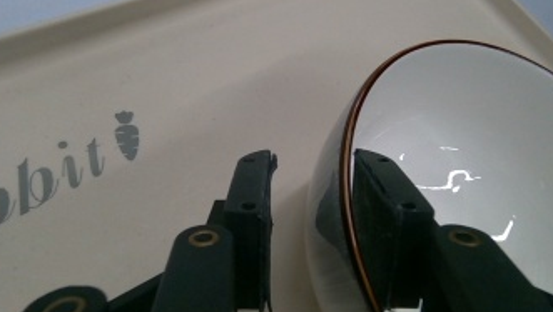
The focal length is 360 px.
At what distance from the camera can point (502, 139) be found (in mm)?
134

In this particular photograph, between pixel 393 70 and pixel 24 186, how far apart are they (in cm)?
12.2

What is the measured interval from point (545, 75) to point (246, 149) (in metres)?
0.107

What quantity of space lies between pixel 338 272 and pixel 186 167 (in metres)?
0.077

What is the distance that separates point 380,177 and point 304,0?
0.139 m

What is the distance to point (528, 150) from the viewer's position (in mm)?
132

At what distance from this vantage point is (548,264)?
0.382ft

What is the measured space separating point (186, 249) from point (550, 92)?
0.126m

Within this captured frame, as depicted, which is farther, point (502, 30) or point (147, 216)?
point (502, 30)

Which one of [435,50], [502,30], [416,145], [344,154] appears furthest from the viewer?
[502,30]

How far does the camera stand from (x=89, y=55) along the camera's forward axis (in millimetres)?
142

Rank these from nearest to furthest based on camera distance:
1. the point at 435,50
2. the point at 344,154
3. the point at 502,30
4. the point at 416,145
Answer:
the point at 344,154, the point at 435,50, the point at 416,145, the point at 502,30

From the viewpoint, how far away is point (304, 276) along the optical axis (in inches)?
5.22

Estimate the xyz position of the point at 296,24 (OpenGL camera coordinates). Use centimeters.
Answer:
(1.0, 6.7, -18.4)

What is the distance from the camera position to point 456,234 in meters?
0.071

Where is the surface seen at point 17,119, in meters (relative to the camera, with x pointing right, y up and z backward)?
(-0.090, 0.013, -0.124)

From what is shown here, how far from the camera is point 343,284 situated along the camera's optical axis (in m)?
0.078

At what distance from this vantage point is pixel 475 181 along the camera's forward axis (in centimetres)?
14.1

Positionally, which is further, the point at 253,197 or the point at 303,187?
the point at 303,187

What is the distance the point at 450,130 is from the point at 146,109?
0.117 meters

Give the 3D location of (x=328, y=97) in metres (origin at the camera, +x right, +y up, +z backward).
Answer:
(0.024, 0.027, -0.171)

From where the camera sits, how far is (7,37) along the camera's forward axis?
0.407 feet

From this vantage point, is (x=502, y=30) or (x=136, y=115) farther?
(x=502, y=30)
